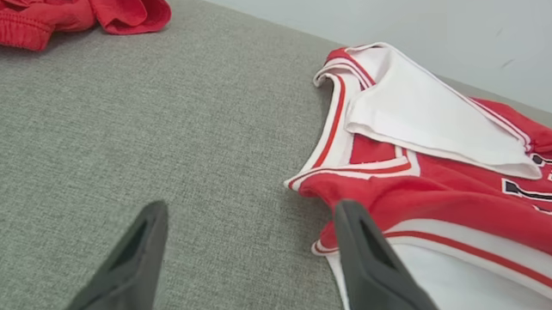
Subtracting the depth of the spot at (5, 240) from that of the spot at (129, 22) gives 14.7 cm.
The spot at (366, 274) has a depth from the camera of 7.9 cm.
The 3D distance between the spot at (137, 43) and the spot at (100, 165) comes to 12.8 cm.
